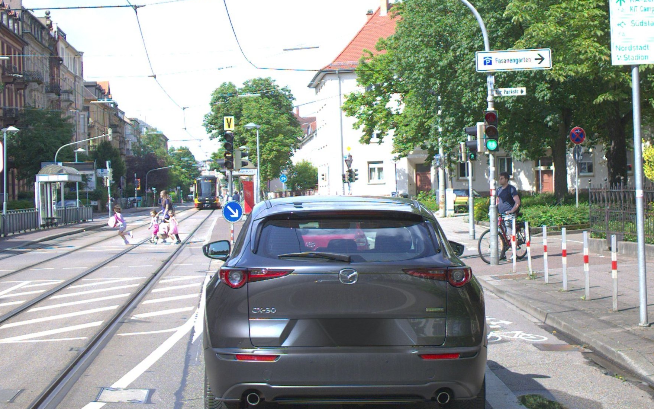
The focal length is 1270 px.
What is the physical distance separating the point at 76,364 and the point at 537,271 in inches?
518

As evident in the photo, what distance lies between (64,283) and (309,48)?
126 feet

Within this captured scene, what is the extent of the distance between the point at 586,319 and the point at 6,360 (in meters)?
6.71

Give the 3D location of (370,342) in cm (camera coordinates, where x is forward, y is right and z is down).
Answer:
(752, 26, 81)

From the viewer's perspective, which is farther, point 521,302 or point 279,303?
point 521,302

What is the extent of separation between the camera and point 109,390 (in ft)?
32.8

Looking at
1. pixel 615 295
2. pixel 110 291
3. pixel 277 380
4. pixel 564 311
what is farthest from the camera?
pixel 110 291

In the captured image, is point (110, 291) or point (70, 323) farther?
point (110, 291)

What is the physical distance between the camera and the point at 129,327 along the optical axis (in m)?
14.5

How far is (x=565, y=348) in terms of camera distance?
13.1 meters

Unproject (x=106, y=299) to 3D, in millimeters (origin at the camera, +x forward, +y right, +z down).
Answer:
(18559, -3212, 1369)

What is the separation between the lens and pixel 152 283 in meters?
21.6

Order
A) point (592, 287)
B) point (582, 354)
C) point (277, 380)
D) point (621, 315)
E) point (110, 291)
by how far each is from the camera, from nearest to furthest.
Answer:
point (277, 380)
point (582, 354)
point (621, 315)
point (592, 287)
point (110, 291)

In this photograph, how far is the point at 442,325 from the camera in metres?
7.45

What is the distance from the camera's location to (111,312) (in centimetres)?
1654

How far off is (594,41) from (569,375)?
21.6m

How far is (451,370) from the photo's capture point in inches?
291

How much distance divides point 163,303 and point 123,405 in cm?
860

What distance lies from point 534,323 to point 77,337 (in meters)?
5.47

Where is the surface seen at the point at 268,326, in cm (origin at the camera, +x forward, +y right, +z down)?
(744, -34, 71)

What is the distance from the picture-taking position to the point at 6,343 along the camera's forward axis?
521 inches

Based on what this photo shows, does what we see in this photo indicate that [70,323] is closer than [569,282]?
Yes

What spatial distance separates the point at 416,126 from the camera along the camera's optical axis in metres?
74.0
